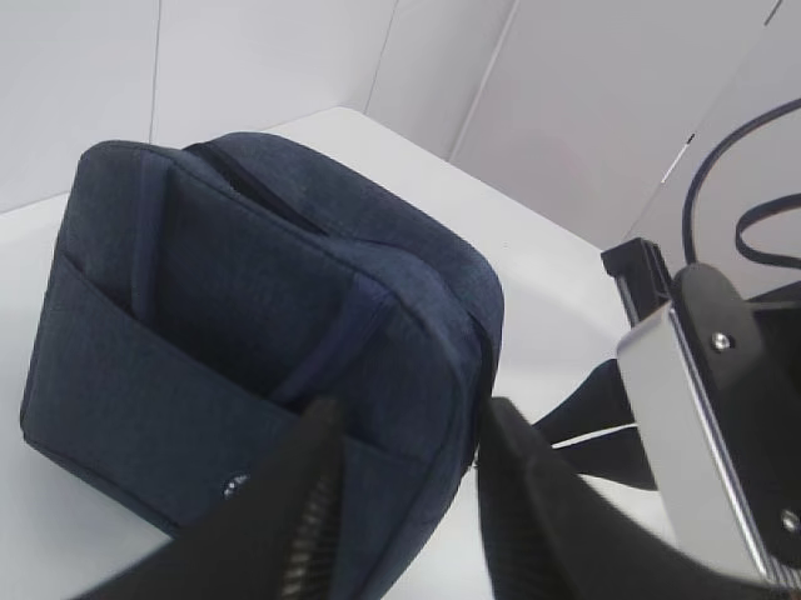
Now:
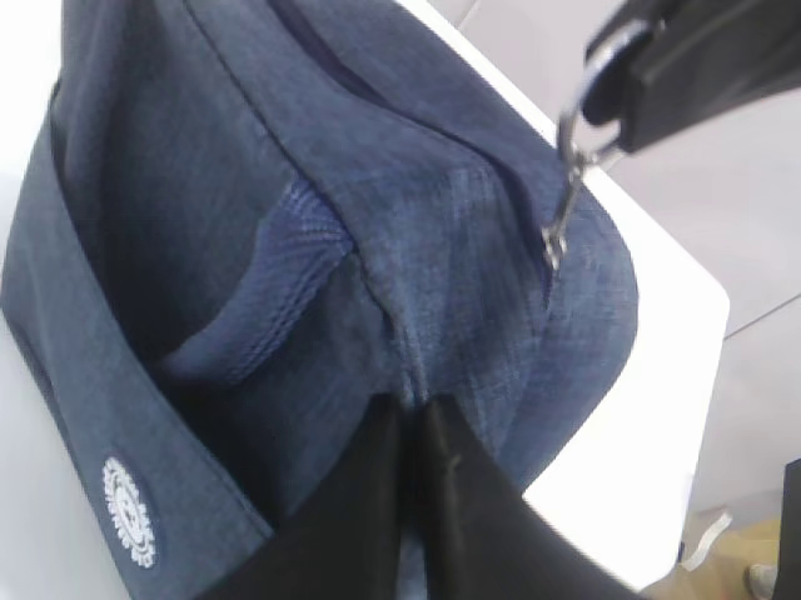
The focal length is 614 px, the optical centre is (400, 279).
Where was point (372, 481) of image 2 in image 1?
on the gripper
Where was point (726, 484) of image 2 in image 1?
out of view
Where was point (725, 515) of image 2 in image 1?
out of view
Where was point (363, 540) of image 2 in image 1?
on the gripper
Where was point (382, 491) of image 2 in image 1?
on the gripper
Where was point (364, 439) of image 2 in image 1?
on the gripper
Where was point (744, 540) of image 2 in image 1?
out of view
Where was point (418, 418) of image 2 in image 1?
on the gripper
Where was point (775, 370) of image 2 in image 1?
out of view
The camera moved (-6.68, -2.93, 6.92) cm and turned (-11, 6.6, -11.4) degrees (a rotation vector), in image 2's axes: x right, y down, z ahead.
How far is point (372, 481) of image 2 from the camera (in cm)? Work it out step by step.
Same point in image 1: it moves with the camera, so can't triangulate
Estimated depth ~ 8.6 cm
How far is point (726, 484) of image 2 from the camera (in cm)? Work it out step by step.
Same point in image 1: out of view, so can't triangulate
Estimated depth ~ 140.1 cm
